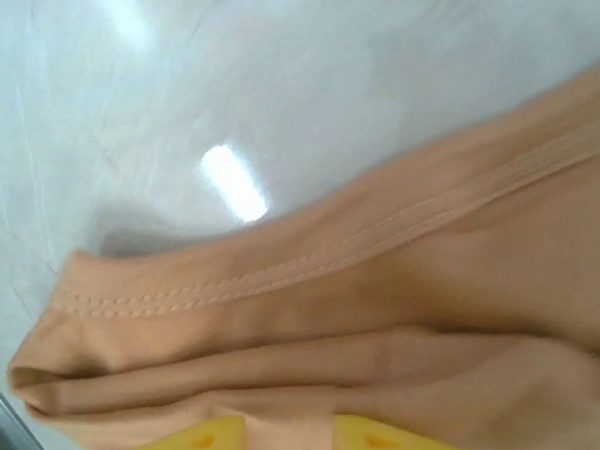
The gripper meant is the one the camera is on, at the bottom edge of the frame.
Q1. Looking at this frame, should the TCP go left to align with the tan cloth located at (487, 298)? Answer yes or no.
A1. no

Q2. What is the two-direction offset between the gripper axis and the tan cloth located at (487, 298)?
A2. Right: 36 millimeters, then up: 26 millimeters.

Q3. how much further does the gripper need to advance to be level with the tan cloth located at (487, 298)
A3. 9 millimeters.

